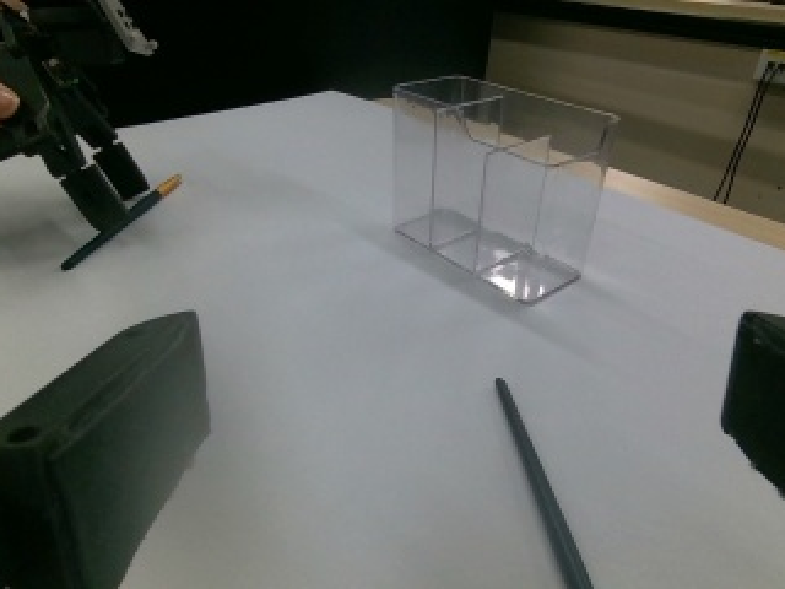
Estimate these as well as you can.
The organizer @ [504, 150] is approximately 0.13 m in width.
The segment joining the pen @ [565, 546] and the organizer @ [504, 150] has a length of 0.19 m.
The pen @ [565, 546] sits 0.18 m from the camera.
